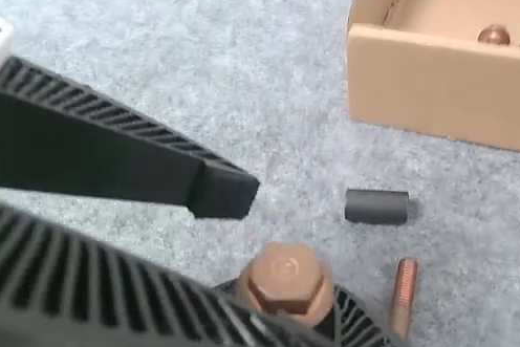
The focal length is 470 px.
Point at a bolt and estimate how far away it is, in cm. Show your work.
Location: (495, 35)
Endpoints: (479, 34), (508, 34)
Size in the image = 508 − 479 = 29 px
True size ≈ 1.9 cm
Depth = focal length × true size ÷ size in the image = 470 × 1.9 ÷ 29 = 30.8 cm
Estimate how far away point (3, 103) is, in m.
0.089
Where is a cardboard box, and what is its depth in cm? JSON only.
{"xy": [420, 73], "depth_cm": 26.9}
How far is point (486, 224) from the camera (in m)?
0.261
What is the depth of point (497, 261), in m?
0.249
